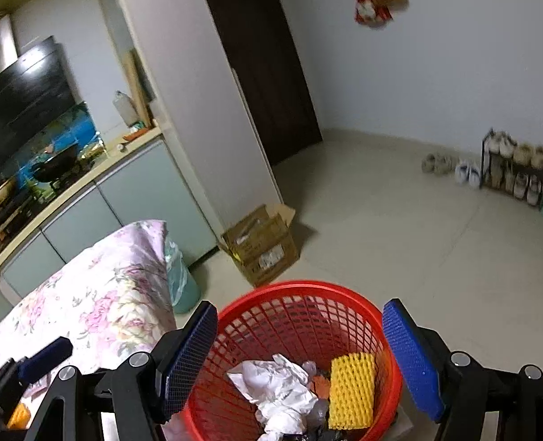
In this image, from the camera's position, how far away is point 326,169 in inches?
75.95

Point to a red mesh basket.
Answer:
(302, 295)

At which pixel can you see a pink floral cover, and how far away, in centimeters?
(93,300), 36.9 centimeters

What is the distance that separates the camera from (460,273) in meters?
0.879

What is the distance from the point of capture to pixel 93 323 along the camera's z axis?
12.36 inches

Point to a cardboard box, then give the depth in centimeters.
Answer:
(262, 246), 115.0 centimeters

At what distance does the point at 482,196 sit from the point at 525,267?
1.734ft

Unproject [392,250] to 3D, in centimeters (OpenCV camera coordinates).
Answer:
(53.0, 12.8, 112.1)

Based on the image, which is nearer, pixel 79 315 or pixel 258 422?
pixel 258 422

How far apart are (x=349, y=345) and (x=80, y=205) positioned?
1.251 m

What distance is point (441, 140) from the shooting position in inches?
59.73

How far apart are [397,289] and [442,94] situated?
4.060 feet

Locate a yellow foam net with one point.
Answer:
(351, 391)

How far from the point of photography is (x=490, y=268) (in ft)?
2.718

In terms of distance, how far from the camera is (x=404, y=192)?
1.408 meters

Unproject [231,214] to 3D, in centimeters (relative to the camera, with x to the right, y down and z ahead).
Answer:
(-17.7, -2.9, 121.3)

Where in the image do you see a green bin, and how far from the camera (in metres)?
[177, 286], 1.173 metres

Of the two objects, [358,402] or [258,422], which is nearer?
[358,402]

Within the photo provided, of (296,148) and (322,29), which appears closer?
(322,29)

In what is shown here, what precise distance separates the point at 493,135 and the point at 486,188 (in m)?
0.305

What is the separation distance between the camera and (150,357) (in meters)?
0.075

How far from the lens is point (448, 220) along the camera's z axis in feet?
3.684
